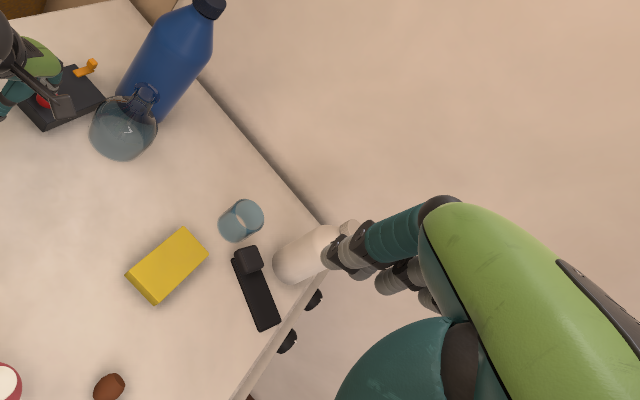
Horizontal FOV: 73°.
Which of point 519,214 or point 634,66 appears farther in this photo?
point 519,214

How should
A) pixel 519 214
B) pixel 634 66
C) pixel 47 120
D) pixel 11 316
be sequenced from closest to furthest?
1. pixel 11 316
2. pixel 634 66
3. pixel 47 120
4. pixel 519 214

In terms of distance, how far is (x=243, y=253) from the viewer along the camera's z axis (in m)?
0.819

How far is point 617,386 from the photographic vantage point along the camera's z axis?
0.069 m

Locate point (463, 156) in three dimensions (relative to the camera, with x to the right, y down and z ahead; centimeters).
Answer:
(27.0, -8.2, 81.5)

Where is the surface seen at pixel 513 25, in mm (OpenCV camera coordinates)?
(301, -271, 672)

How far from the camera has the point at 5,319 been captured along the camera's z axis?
1.843 ft

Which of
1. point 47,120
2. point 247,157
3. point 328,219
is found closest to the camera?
point 47,120

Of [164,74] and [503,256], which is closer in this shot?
[503,256]

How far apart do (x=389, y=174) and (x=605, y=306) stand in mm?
825

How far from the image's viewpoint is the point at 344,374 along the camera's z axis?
1337mm

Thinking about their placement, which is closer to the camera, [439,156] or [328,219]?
[439,156]

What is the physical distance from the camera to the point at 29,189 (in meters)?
0.647

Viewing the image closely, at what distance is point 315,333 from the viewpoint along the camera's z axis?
129.3cm

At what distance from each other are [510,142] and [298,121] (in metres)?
0.424

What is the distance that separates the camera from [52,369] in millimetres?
572

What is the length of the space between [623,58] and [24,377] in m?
0.931

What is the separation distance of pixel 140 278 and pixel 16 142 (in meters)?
0.281

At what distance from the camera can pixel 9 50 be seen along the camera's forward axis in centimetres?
44.8

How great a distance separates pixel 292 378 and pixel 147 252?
0.937 metres

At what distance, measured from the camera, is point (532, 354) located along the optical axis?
7.8cm

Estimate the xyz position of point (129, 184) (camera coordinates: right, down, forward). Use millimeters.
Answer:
(-334, -27, 757)

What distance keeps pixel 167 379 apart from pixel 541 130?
0.727 metres
